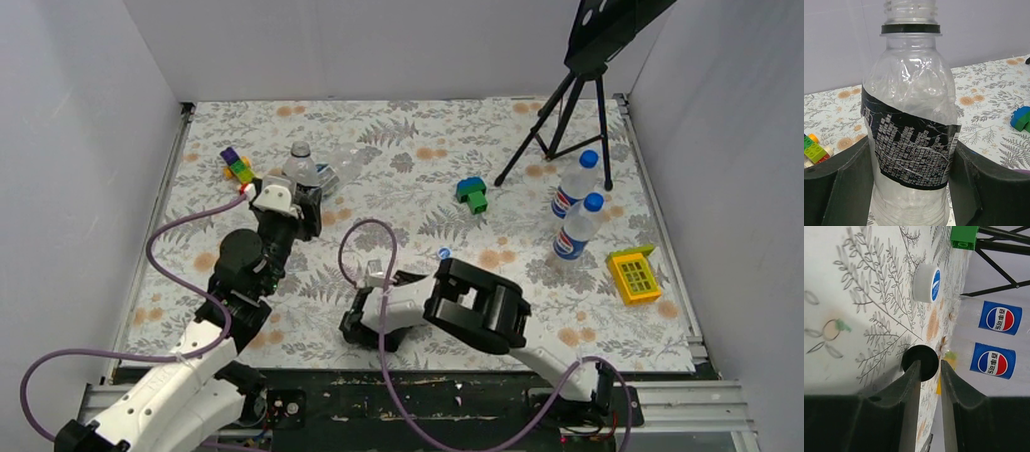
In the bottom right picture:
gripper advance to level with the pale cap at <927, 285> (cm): 4
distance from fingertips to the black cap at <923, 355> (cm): 1
